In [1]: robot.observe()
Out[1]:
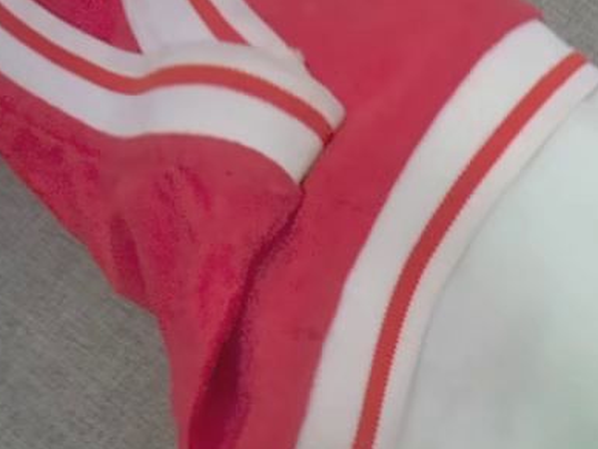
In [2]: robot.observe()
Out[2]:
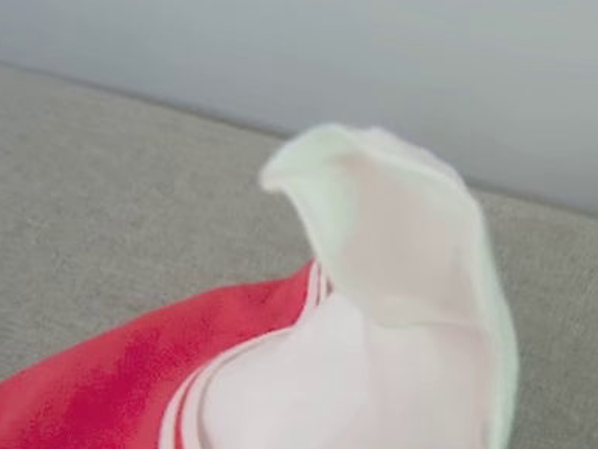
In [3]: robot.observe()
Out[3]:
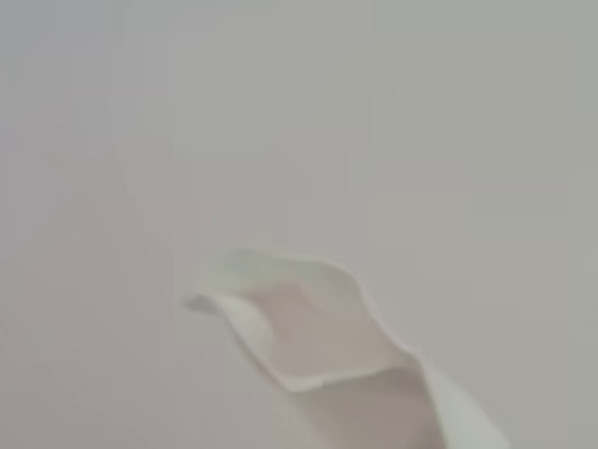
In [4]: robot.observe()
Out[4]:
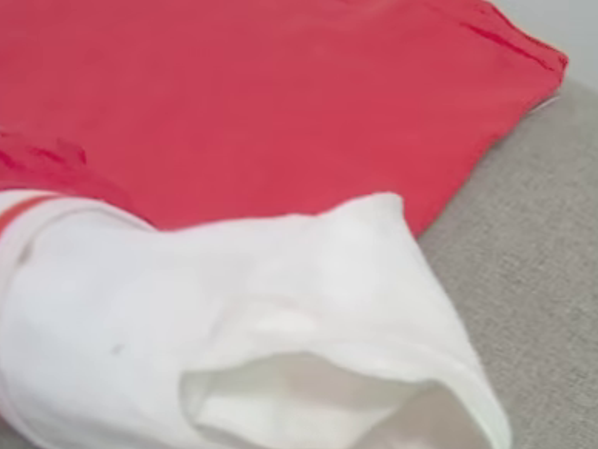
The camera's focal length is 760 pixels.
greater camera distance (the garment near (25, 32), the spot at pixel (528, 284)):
the garment near (25, 32)
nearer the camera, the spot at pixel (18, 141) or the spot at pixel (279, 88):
the spot at pixel (18, 141)
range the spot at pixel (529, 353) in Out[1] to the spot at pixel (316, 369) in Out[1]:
3.5 cm
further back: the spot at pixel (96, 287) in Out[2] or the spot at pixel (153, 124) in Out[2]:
the spot at pixel (153, 124) in Out[2]
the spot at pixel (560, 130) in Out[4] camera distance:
35.2 cm
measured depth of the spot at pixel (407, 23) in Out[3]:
42.5 cm
